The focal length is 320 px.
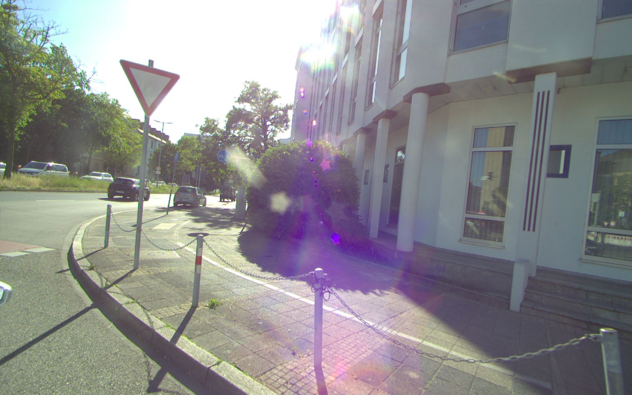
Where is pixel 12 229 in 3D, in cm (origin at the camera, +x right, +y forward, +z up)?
(-762, 811, -56)

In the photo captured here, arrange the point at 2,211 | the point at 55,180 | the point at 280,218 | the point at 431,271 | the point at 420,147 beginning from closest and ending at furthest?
the point at 431,271 → the point at 420,147 → the point at 280,218 → the point at 2,211 → the point at 55,180

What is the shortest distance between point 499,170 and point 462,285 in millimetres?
2935

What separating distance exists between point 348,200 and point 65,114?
54148 mm

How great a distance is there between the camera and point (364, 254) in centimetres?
839

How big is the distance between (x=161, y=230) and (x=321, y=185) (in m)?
5.41

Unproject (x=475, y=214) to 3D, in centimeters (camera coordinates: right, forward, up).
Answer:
(381, 782, -20)

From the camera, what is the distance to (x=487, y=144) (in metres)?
7.72

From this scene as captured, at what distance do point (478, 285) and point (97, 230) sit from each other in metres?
10.1

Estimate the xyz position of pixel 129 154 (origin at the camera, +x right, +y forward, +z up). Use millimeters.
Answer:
(-39194, 67759, 10438)

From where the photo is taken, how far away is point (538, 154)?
18.8 feet

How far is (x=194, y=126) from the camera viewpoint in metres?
28.1

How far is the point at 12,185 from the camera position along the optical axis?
60.7 feet

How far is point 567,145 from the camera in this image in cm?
660

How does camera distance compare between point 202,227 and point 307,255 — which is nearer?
point 307,255

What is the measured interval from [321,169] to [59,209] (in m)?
11.8

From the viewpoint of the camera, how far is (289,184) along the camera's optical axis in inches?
372

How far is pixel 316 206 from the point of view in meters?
9.28

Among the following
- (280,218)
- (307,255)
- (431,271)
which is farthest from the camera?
(280,218)

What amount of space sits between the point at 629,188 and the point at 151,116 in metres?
8.57

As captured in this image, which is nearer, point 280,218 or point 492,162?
point 492,162

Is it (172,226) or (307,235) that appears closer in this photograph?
(307,235)

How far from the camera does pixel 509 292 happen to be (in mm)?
5772
